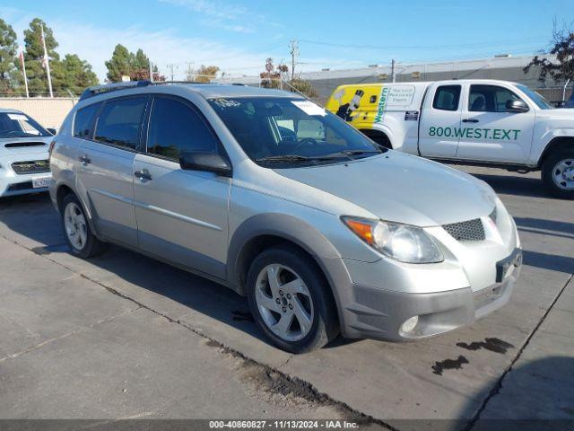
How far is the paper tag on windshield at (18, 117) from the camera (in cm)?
939.1
